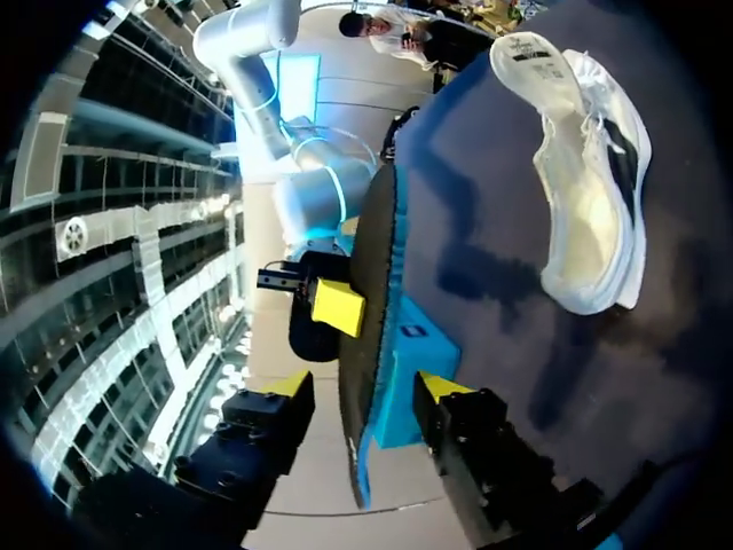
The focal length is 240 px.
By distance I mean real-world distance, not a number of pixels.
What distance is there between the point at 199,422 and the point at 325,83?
6535 mm

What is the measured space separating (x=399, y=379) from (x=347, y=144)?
2.107 m

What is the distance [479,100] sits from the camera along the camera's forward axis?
0.351 meters

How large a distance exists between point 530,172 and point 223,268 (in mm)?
7411

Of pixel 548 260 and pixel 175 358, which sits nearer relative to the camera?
pixel 548 260

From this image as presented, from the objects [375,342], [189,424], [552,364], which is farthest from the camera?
[189,424]

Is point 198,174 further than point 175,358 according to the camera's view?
Yes

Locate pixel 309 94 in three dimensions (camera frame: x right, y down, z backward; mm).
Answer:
(-399, -1359, -1352)

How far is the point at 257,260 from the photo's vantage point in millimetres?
2479

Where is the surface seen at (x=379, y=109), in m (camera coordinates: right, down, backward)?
(0.138, -1.560, -1.805)

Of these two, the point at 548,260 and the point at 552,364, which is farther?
the point at 548,260

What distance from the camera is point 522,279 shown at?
303 mm

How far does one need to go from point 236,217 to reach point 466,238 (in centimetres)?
707.5

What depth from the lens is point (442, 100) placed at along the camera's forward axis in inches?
19.61

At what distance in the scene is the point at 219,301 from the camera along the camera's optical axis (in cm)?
620.6

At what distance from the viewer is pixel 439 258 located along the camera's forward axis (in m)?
0.583

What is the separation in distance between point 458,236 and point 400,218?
0.452 meters

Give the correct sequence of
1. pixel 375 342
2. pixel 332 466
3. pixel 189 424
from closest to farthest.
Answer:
1. pixel 375 342
2. pixel 332 466
3. pixel 189 424

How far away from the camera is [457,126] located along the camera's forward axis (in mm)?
453

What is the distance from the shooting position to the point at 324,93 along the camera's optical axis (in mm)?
1674

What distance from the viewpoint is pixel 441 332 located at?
53.8cm

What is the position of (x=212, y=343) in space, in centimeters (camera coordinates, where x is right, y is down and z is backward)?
(-427.7, 175.4, -569.4)

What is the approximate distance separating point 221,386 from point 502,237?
6693 mm
